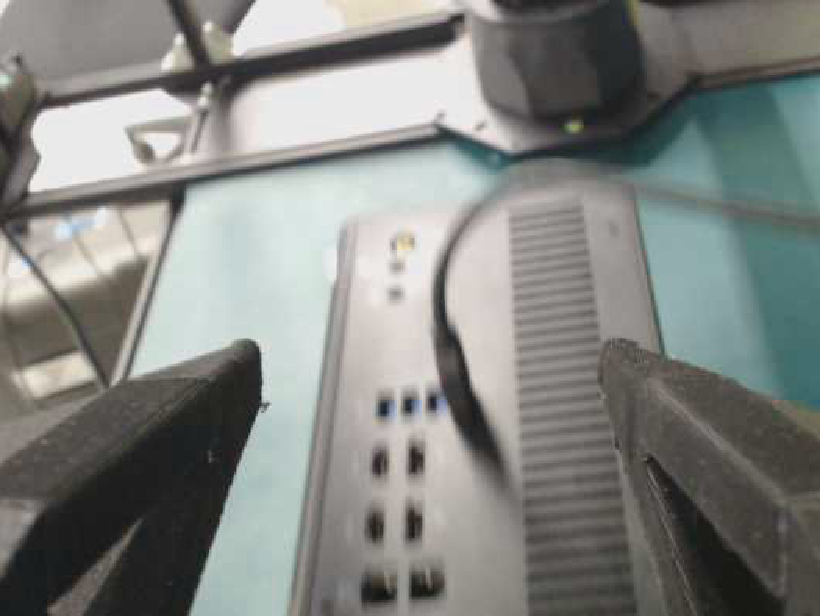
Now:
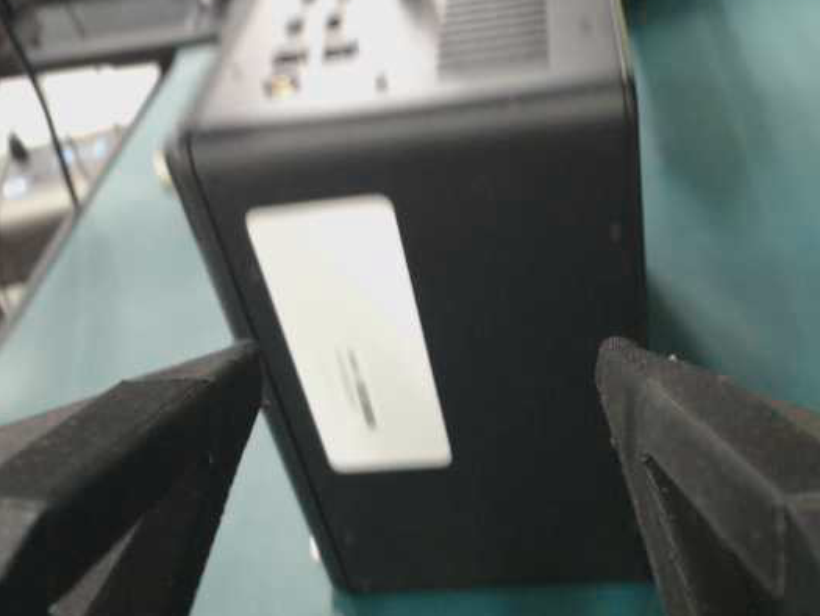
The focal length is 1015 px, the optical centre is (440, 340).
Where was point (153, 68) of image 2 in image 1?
[165, 204]
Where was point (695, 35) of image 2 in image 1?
[714, 180]
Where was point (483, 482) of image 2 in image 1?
out of view
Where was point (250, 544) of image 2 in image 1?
out of view
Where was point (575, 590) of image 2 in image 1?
out of view
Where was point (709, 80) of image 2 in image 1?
[733, 244]
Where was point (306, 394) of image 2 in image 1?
out of view
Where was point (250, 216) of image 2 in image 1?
out of view
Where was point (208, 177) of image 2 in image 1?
out of view
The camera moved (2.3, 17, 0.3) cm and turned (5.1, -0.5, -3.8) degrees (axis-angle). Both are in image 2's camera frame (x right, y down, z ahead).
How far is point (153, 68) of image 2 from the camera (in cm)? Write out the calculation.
Same point in image 1: (165, 204)
Lens distortion: small
With the camera's turn undone = (165, 204) rotated by (-5.1, 0.5, 3.8) degrees = (183, 278)
Shift in y = 278 − 68 = 210 px
Pixels from centre = 278 − 340 = -62 px
Depth = (focal length × move down − pixels from centre × move ahead) / shift = (1015 × 17 − (-62) × 0.3) / 210 = (17255 − (-18.6)) / 210 = 17273.6 / 210 = 82.3 cm
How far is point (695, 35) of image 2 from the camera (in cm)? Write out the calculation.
Same point in image 1: (714, 180)
Lens distortion: small
With the camera's turn undone = (714, 180) rotated by (-5.1, 0.5, 3.8) degrees = (728, 290)
Shift in y = 290 − 35 = 255 px
Pixels from centre = 290 − 340 = -50 px
Depth = (focal length × move down − pixels from centre × move ahead) / shift = (1015 × 17 − (-50) × 0.3) / 255 = (17255 − (-15)) / 255 = 17270 / 255 = 67.7 cm
